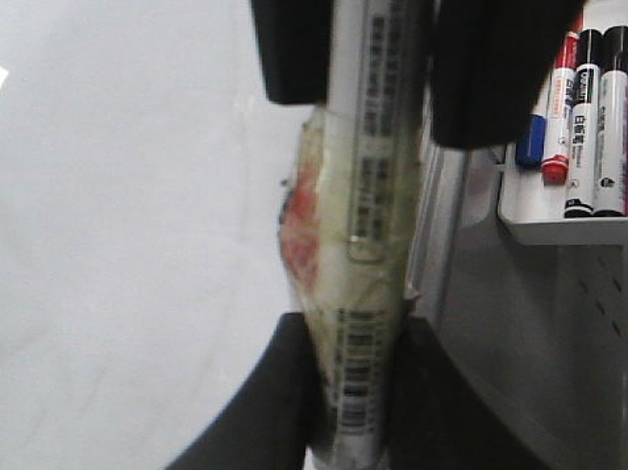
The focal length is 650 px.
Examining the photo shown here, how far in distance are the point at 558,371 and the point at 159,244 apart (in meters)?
0.350

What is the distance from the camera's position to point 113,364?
0.178 metres

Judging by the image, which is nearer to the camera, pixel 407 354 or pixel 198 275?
pixel 407 354

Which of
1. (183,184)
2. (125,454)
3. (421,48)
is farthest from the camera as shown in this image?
(183,184)

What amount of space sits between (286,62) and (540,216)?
0.314m

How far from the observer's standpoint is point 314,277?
98 millimetres

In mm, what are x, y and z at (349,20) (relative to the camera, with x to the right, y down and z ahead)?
(4, -27, 80)

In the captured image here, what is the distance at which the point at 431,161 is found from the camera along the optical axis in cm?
22.1

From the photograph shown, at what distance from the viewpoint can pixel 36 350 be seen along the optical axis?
0.175 metres

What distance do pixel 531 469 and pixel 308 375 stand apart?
35 mm

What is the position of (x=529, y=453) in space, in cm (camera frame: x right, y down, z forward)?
(2.5, 2.5, 7.6)

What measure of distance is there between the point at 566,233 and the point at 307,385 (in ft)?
0.989

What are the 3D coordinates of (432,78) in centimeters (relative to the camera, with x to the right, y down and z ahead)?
(1.6, -2.1, 8.5)

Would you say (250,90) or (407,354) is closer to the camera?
(407,354)

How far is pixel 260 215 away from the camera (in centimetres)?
20.1

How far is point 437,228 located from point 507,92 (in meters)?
0.132

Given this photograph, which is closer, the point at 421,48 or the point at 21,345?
the point at 421,48

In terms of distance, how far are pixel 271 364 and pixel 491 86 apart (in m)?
0.049

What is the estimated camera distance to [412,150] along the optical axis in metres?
0.088

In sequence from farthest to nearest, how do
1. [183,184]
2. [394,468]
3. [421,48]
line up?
[183,184] > [394,468] > [421,48]

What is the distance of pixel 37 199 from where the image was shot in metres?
0.189

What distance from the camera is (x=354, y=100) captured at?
3.30 inches

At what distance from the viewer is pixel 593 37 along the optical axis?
416 mm
